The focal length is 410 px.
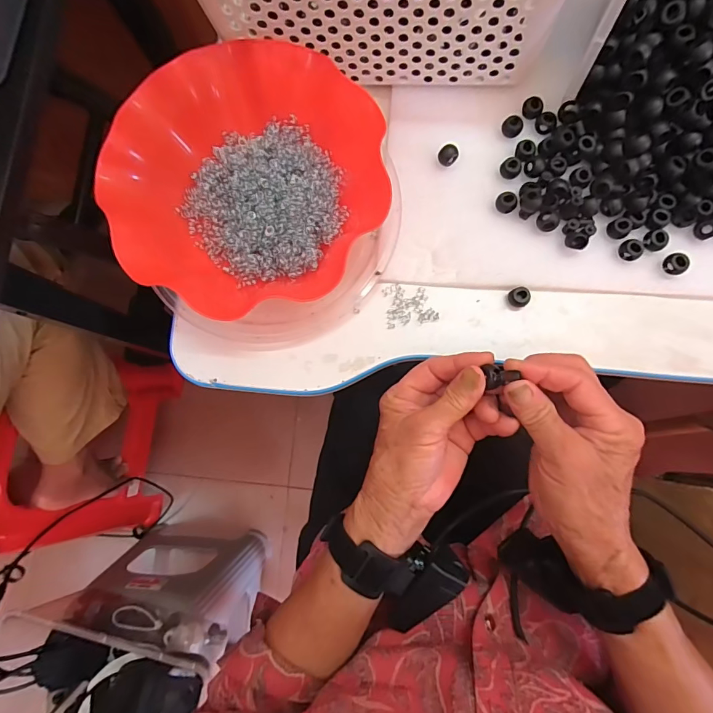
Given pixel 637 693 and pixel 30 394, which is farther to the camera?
pixel 30 394

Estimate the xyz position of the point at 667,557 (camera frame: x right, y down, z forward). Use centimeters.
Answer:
(33.3, 21.6, 43.6)

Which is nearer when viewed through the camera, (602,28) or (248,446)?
(602,28)

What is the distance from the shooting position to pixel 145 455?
0.928 m

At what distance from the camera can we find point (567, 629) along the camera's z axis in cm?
35.1

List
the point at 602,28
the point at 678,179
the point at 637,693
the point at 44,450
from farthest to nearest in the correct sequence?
the point at 44,450 → the point at 678,179 → the point at 602,28 → the point at 637,693

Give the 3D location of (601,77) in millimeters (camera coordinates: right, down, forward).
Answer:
(197, -225, 327)

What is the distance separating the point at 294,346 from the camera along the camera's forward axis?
363mm

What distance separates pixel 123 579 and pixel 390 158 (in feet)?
2.651

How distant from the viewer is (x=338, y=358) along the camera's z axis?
0.360 m

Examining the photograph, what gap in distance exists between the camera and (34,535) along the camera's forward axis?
2.247 ft

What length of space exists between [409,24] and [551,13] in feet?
0.345

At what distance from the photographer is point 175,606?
68.4 centimetres

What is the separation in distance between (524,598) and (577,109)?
1.413 feet

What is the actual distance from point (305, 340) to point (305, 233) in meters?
0.092

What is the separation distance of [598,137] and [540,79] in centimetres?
8.4

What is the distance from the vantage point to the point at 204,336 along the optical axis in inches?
14.30

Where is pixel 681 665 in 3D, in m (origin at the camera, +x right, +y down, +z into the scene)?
(0.206, 0.196, 0.257)

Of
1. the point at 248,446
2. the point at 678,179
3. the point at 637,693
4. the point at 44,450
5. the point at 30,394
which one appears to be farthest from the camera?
the point at 248,446

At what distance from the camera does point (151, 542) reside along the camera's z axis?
0.879 metres

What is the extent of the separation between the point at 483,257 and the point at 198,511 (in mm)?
919

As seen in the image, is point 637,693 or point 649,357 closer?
point 637,693

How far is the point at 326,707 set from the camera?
0.752 feet
